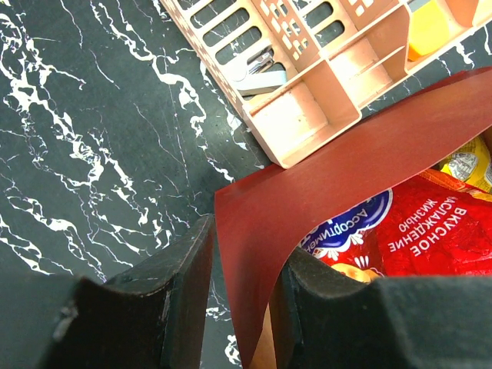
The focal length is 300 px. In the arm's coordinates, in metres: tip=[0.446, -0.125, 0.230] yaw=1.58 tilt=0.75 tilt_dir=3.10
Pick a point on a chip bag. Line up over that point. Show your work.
Chip bag: at (430, 231)
Spot straight below the gripper: (231, 182)
Gap right in the picture ≈ 0.153 m
Gap up in the picture ≈ -0.025 m
Picture right, in the arm's axes = (cos(yaw), sin(yaw)) = (cos(1.58), sin(1.58)) = (-0.009, 1.000)
Picture up, in the arm's axes = (-sin(yaw), cos(yaw)) = (-1.000, -0.009)
Move = gap right · picture right + gap up · picture up = 0.153 · (-0.009, 1.000) + (-0.025) · (-1.000, -0.009) = (0.024, 0.153) m
Target = tip + move = (0.446, -0.125) + (0.024, 0.153) = (0.470, 0.028) m
Length of the move = √(0.024² + 0.153²) = 0.155 m
Lined up to begin with (within 0.02 m)? 0.155 ≥ 0.02, so no
